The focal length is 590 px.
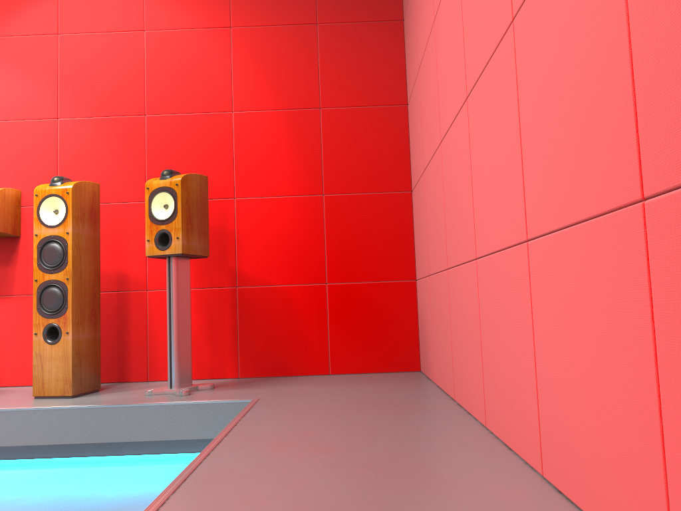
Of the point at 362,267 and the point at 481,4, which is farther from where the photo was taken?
the point at 362,267

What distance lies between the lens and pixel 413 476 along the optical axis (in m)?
1.29

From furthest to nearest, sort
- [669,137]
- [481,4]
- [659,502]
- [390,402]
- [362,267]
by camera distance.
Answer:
[362,267]
[390,402]
[481,4]
[659,502]
[669,137]

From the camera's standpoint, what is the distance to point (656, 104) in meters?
0.74

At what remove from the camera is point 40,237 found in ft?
9.15

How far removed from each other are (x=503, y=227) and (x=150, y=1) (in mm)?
2837

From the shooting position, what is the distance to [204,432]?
2.44 m

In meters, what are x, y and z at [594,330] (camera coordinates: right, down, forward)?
(0.41, 0.12, 0.95)

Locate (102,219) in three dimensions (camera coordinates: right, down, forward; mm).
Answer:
(-1337, -200, 3317)

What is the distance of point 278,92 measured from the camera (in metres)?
3.37

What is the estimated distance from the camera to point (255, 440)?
1.69 meters

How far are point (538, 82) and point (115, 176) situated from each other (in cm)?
273

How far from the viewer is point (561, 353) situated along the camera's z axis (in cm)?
110

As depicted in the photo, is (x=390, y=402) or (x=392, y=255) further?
(x=392, y=255)

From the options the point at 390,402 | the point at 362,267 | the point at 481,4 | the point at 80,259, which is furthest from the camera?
the point at 362,267

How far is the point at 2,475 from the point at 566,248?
237cm

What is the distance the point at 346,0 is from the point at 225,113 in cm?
96

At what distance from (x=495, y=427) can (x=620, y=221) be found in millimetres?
932

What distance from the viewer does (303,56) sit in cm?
339

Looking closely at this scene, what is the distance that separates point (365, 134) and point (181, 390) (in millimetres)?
1702

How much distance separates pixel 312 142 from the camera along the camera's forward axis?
334 cm

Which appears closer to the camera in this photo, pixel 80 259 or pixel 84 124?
pixel 80 259

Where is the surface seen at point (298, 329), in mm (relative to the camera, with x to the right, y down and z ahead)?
(-233, 409, 3255)
